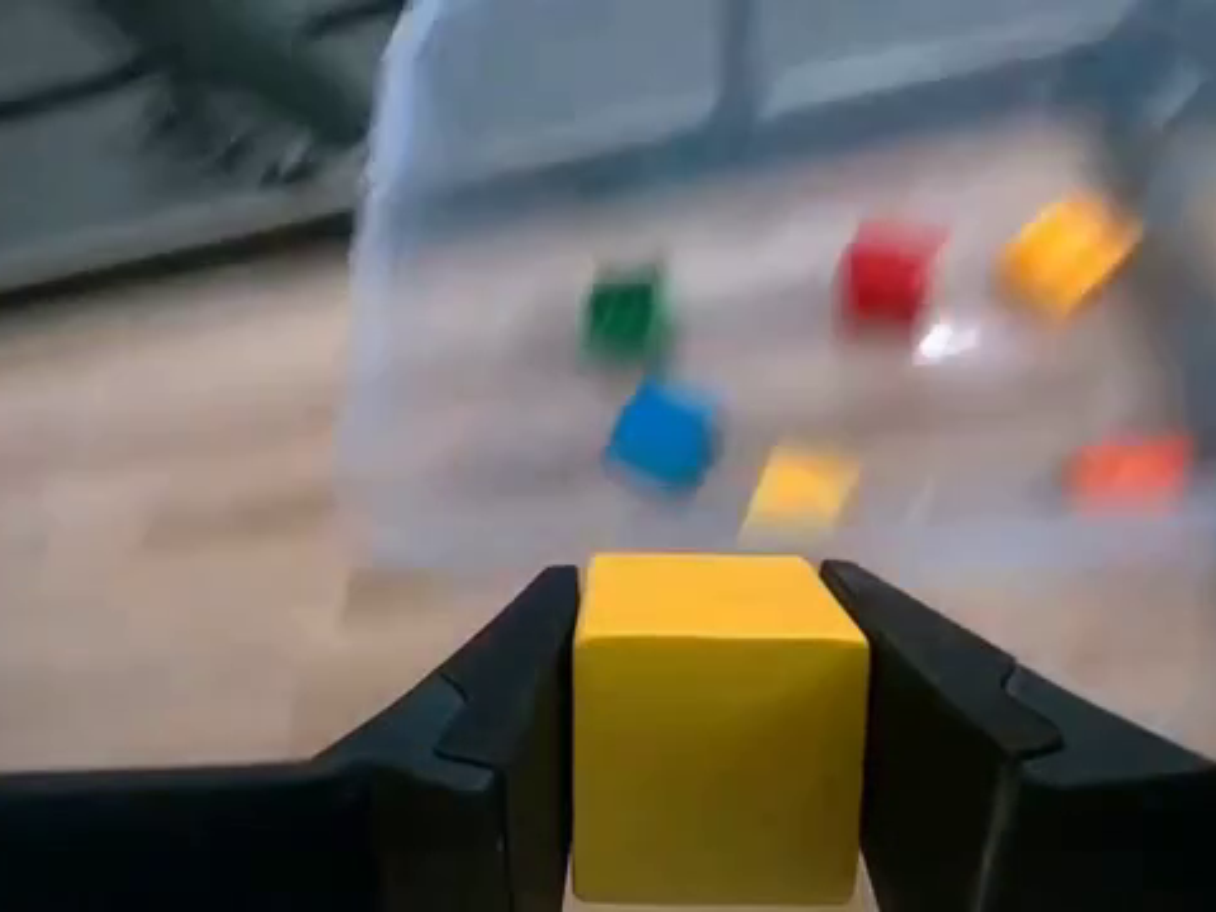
After the wrist spins the camera 360 degrees about its viewing axis, where does the yellow cube at (1075, 244) appear, left or right? Right.
Would a student be correct in claiming the camera is closer to the yellow block at (720, 662) than to the small red cube block at (882, 282)? Yes.
Coming at the small red cube block at (882, 282) from the same side as the yellow cube at (1075, 244): is that the left or right in the camera image? Right.
Reading the picture like a line of English text, which of the small red cube block at (882, 282) or the green block at (624, 330) would you reach first? The green block.
A robot reported the small red cube block at (882, 282) as the more distant object compared with the yellow block at (720, 662). Was that report accurate? Yes.
Taking image rows numbered from the top, is the row of the yellow block at (720, 662) minus the row of the green block at (624, 330) negative or positive? Positive.
